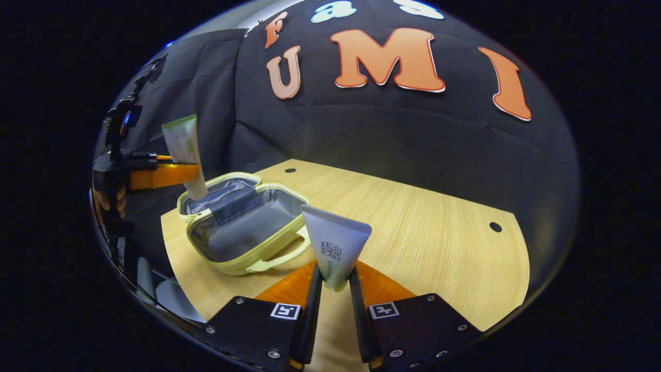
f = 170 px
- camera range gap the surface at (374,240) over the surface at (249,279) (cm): 9.4
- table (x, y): (413,216)
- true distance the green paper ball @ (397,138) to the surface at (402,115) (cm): can't see any green paper ball
